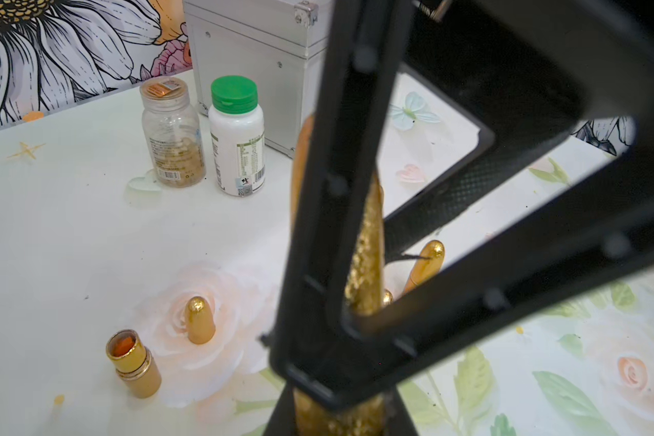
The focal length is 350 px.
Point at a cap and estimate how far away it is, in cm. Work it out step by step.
Pixel: (235, 90)
Edges: (211, 94), (257, 94)
Size in pixels = 257 - 211 = 46 px
True size ~ 3.8 cm
Distance from the camera = focal length * true size / size in pixels = 350 * 3.8 / 46 = 28.9 cm
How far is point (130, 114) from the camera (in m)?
0.438
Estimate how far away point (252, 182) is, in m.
0.359
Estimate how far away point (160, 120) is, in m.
0.316
